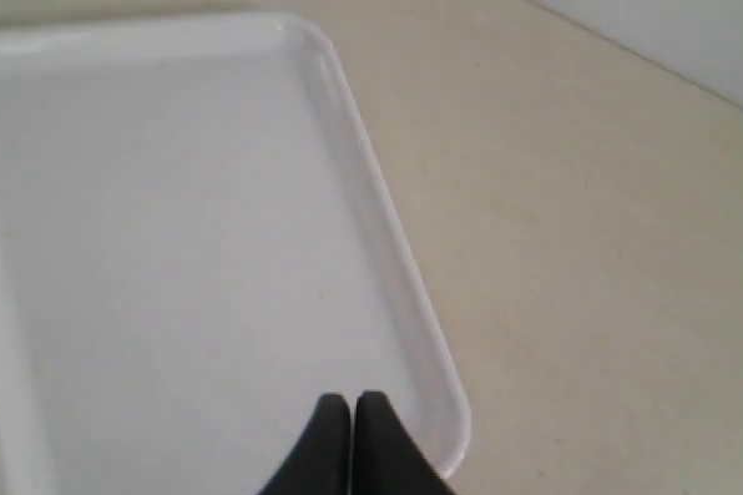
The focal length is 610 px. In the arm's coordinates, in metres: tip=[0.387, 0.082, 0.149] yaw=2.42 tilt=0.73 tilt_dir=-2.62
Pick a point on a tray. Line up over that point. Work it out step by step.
Tray: at (187, 261)
Going straight down, the gripper lands at: (243, 458)
Error right in the image ≈ -0.032 m
Error up in the image ≈ 0.088 m
Image right, in the arm's axes = (cos(yaw), sin(yaw)) = (cos(2.42), sin(2.42)) = (-0.751, 0.661)
Image up, in the arm's axes = (-sin(yaw), cos(yaw)) = (-0.661, -0.751)
Move = error right · image right + error up · image up = -0.032 · (-0.751, 0.661) + 0.088 · (-0.661, -0.751) = (-0.034, -0.087) m
Target = tip + move = (0.387, 0.082) + (-0.034, -0.087) = (0.353, -0.005) m
Distance to move = √((-0.034)² + (-0.087)²) = 0.093 m
Lined up before the move (within 0.02 m)? 0.093 ≥ 0.02, so no
